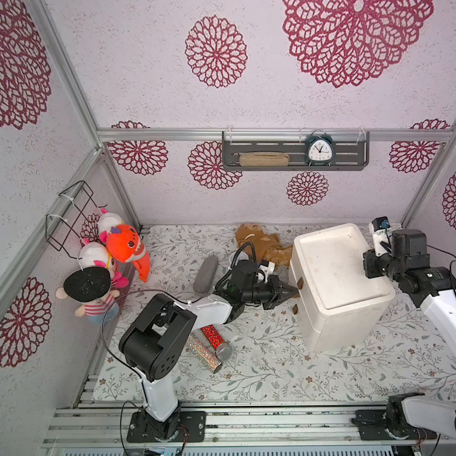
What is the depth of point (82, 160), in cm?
90.3
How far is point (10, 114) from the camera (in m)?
0.635
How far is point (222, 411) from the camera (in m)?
0.787
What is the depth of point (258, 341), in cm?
91.1
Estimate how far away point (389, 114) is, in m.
0.915
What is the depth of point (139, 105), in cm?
88.8
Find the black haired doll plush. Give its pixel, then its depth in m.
(91, 285), 0.783 m
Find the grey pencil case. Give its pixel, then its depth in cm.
(206, 273), 105.4 cm
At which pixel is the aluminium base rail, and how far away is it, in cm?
(78, 427), 76.8 cm
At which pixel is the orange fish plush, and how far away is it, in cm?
(124, 242), 90.5 cm
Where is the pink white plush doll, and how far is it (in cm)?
(98, 254), 87.0 cm
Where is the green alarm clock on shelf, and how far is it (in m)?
(319, 148), 0.918 m
